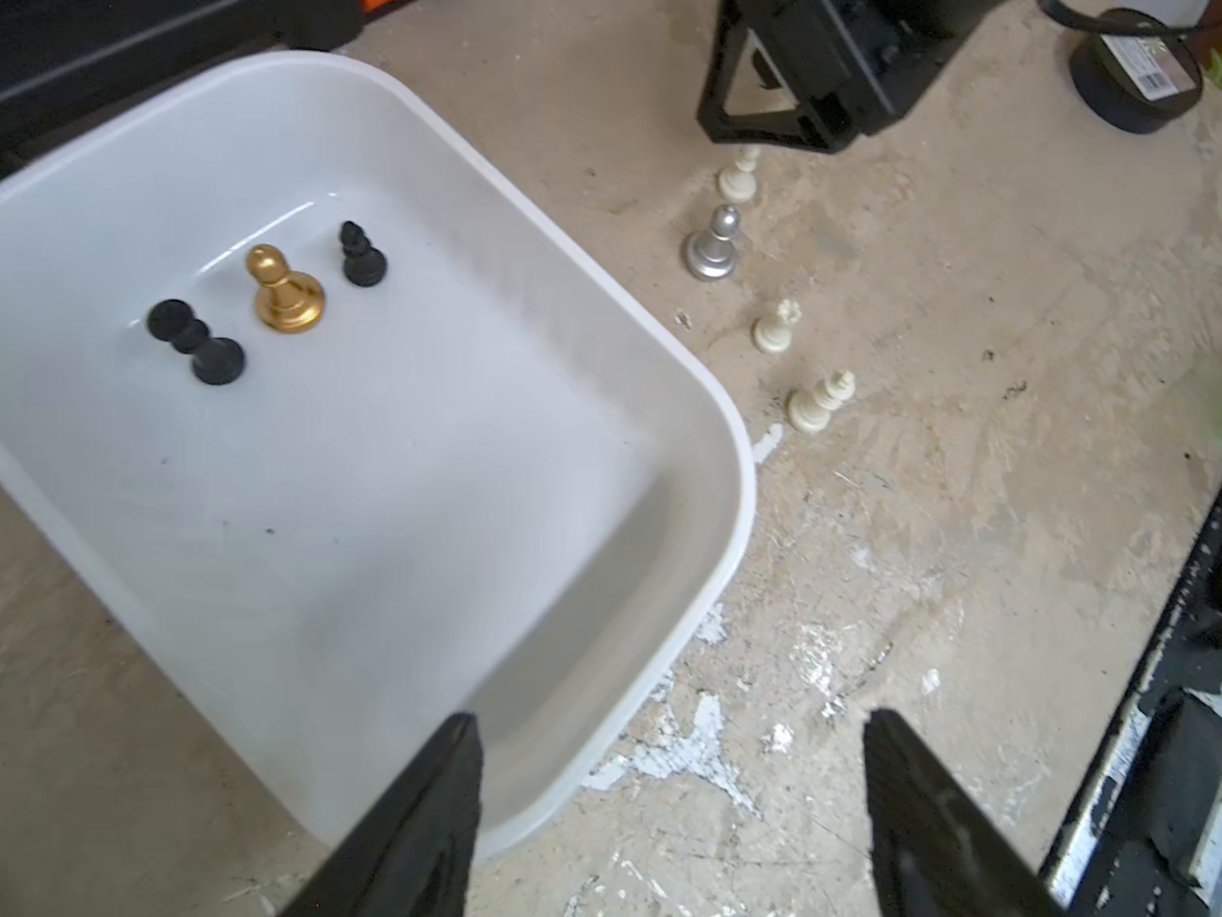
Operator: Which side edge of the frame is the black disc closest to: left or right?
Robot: right
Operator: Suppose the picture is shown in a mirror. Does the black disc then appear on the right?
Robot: no
